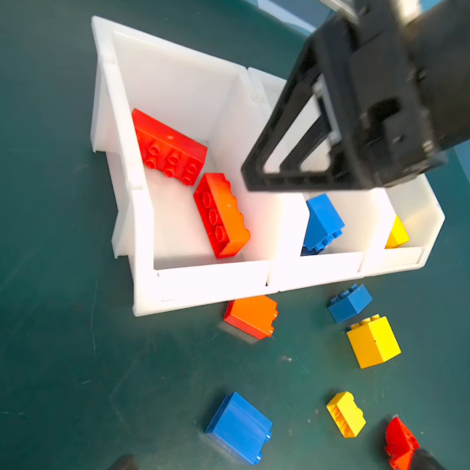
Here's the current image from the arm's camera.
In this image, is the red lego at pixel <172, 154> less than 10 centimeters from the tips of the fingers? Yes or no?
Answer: no
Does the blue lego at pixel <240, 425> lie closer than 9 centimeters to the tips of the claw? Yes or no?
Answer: no
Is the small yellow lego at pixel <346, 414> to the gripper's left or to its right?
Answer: right
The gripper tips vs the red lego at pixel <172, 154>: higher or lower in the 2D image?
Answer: lower
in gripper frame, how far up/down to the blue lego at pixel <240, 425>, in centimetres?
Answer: 9.9 centimeters down
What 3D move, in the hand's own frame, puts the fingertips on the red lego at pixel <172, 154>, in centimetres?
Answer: 8.0 centimeters to the left / 5.6 centimeters up / 21.2 centimeters forward
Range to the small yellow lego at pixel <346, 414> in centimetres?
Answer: 27.3 centimeters
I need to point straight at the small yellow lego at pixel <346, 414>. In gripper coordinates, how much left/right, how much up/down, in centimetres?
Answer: 6.6 centimeters to the right / 13.5 centimeters down
